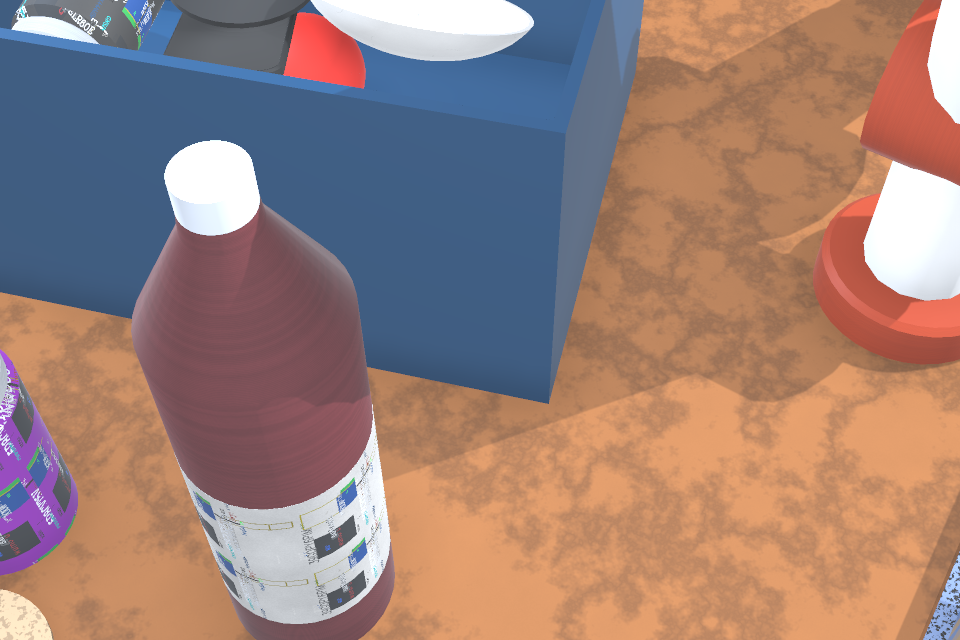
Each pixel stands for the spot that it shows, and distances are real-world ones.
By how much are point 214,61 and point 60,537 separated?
11.40 inches

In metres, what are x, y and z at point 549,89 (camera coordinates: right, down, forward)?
(0.050, -0.166, 0.902)

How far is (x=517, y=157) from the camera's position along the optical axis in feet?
1.920

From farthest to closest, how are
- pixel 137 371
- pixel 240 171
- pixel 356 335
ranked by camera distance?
pixel 137 371 → pixel 356 335 → pixel 240 171

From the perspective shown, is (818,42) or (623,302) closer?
(623,302)

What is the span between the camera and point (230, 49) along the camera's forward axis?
0.763 metres

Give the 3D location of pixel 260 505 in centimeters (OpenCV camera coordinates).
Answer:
(-9.1, 7.7, 52.1)

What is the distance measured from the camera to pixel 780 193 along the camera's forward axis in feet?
2.761

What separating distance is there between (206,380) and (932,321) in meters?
0.456

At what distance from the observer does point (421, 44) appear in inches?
29.31

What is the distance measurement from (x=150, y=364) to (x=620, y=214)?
43.1 cm

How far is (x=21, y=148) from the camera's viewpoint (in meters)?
0.673

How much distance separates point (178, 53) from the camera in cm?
76.7

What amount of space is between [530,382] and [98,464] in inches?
9.94

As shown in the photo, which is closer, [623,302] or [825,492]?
[825,492]

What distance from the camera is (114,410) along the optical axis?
740 millimetres

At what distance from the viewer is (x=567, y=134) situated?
0.573 meters
